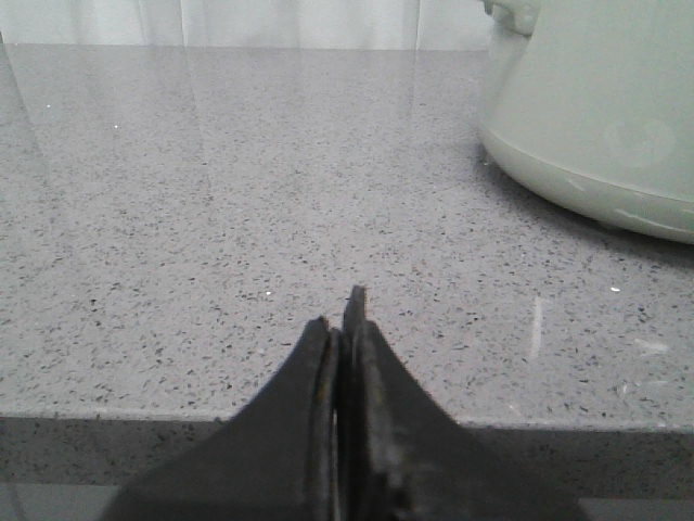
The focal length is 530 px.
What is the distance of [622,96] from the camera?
0.790 feet

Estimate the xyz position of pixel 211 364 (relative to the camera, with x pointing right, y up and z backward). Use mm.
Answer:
(-51, -48, -202)

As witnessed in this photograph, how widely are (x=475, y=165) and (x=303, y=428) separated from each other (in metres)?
0.33

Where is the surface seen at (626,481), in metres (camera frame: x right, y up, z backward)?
(0.096, -0.084, -0.184)

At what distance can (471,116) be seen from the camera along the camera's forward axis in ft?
1.56

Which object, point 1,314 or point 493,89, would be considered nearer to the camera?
point 1,314

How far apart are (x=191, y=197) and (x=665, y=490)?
274mm

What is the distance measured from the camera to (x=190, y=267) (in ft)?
0.85

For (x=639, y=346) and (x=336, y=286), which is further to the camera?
(x=336, y=286)

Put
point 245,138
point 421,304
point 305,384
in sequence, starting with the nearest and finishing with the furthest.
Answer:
point 305,384
point 421,304
point 245,138

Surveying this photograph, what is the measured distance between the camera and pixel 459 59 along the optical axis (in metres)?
0.69

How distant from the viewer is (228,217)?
0.30m

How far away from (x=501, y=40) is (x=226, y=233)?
7.37 inches

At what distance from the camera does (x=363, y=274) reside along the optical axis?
0.837 feet

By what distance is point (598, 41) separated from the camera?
0.24 m

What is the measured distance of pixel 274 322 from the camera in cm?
22.3

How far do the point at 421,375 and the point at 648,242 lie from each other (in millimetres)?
164

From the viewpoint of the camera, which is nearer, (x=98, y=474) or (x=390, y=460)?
(x=390, y=460)

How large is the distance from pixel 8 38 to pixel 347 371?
84.5 cm

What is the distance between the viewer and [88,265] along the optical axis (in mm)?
260

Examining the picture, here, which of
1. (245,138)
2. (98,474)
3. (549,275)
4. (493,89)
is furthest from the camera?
(245,138)

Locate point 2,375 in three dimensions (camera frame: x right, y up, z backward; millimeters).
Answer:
(-127, -51, -197)

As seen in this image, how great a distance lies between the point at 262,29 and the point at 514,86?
0.53 metres
